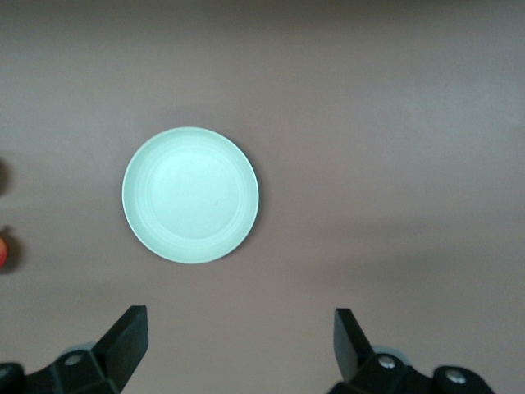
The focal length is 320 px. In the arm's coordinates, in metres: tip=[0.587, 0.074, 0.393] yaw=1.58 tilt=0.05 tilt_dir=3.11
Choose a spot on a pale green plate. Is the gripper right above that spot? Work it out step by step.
Pale green plate: at (190, 194)
Spot straight below the gripper: (255, 218)
Gap right in the image ~ -0.111 m
Gap up in the image ~ 0.041 m
Image right, in the arm's axes = (cos(yaw), sin(yaw)) = (cos(1.58), sin(1.58)) = (-0.009, 1.000)
Image up, in the arm's axes = (-sin(yaw), cos(yaw)) = (-1.000, -0.009)
Move = gap right * image right + gap up * image up = -0.111 * (-0.009, 1.000) + 0.041 * (-1.000, -0.009) = (-0.040, -0.111) m
Goal = tip + move = (0.587, 0.074) + (-0.040, -0.111) = (0.547, -0.037) m
Length of the move = sqrt((-0.040)**2 + (-0.111)**2) = 0.118 m
Lined up (within 0.02 m)? 0.118 >= 0.02, so no
